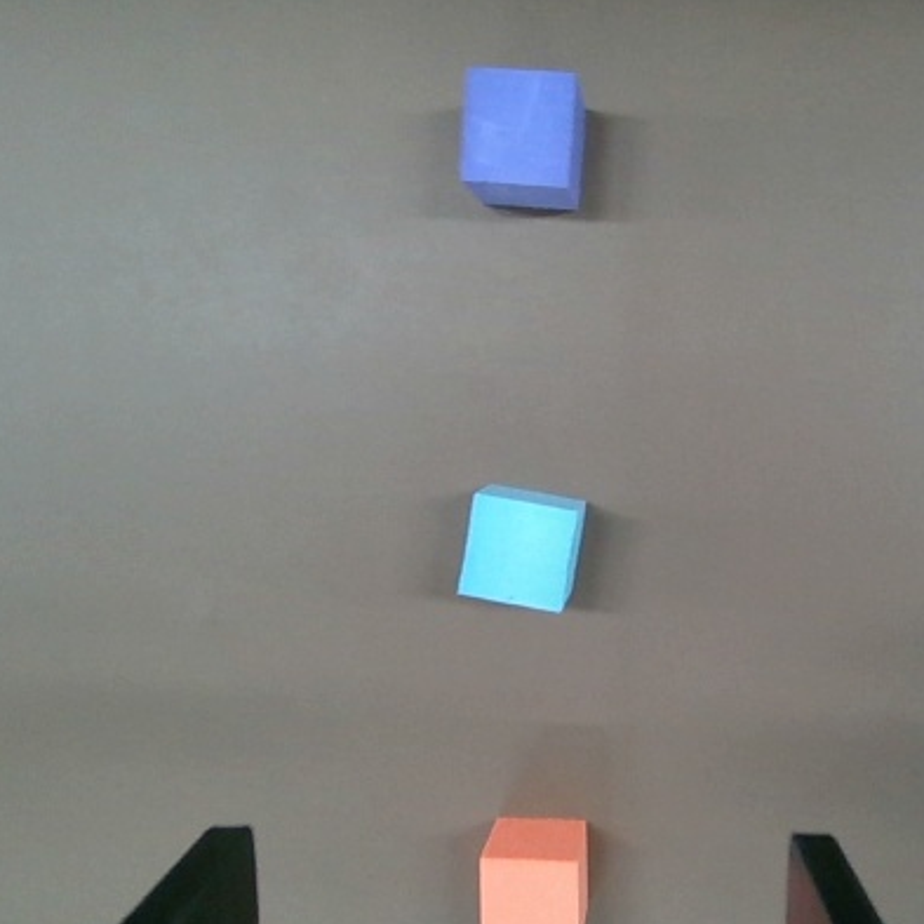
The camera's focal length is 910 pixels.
Q: Quick one: gripper-relative move to the blue block seen at (525, 114), all three components?
A: Left by 0.021 m, then up by 0.239 m, then forward by 0.350 m.
Q: Compute the distance between the fingertips and the orange block seen at (534, 854).
A: ~0.421 m.
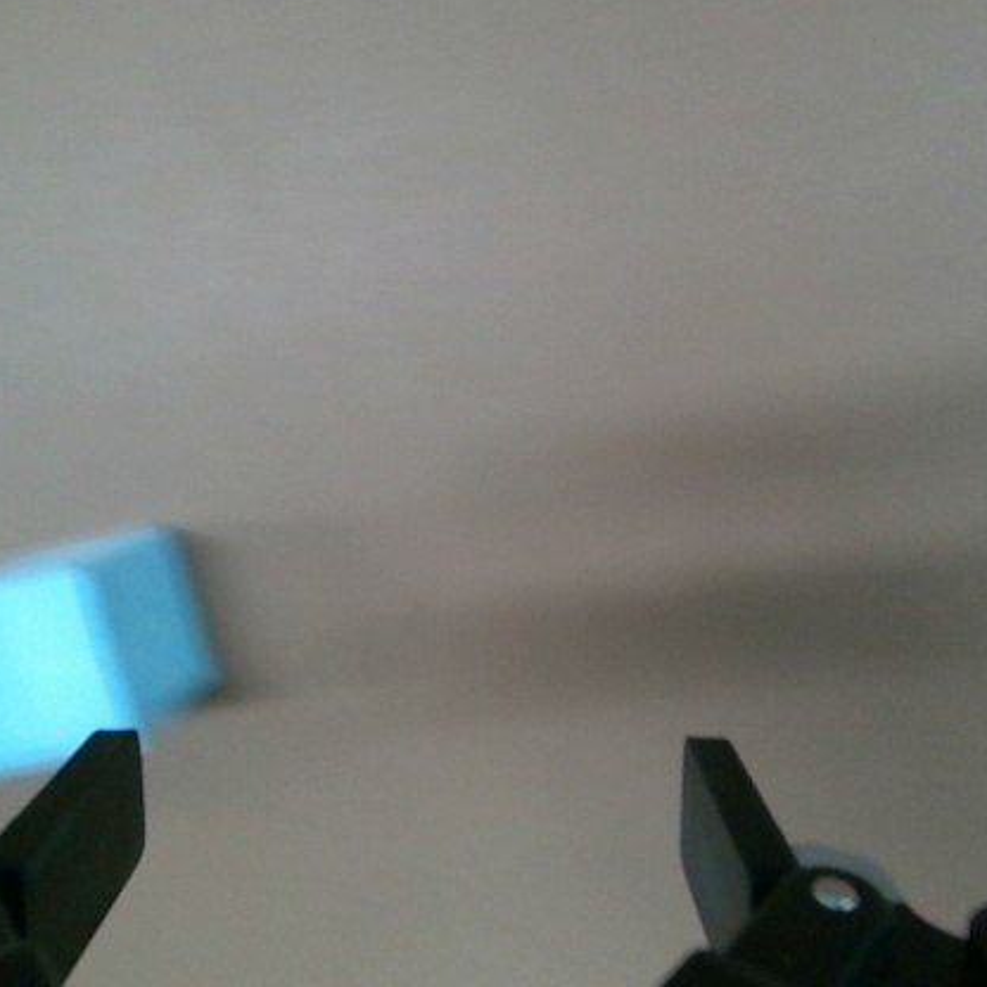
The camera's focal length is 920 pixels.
Q: Compute the distance between the fingertips and the blue block seen at (72, 641).
A: ~0.166 m.
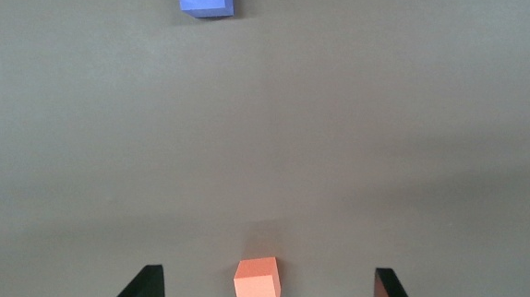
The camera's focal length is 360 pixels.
Q: Compute the distance between the fingertips and the orange block seen at (258, 286).
A: ~0.415 m.
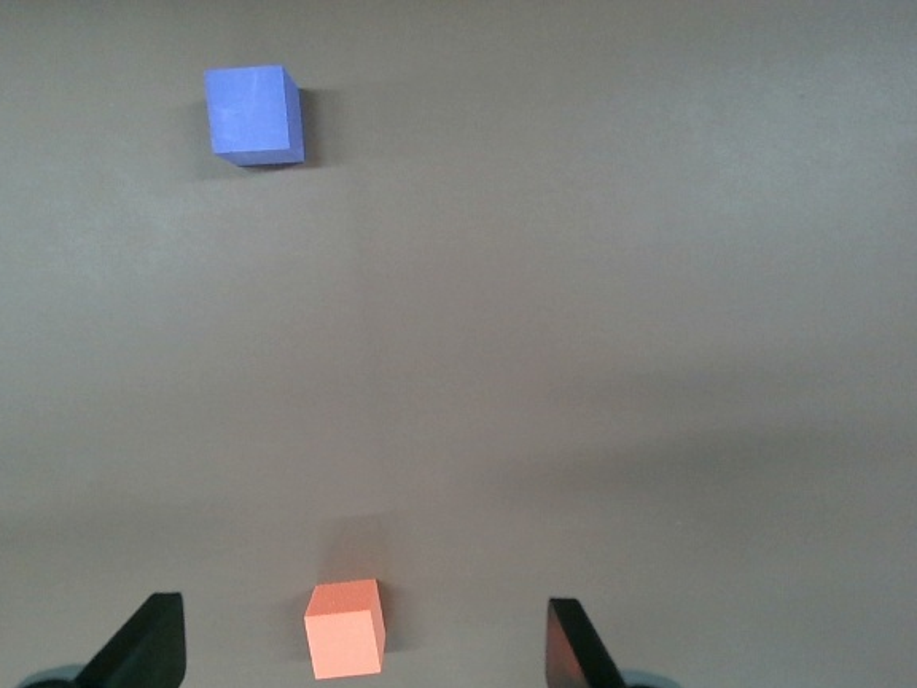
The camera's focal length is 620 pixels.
Q: Compute the distance between the fingertips and the orange block seen at (346, 629).
A: ~0.415 m.
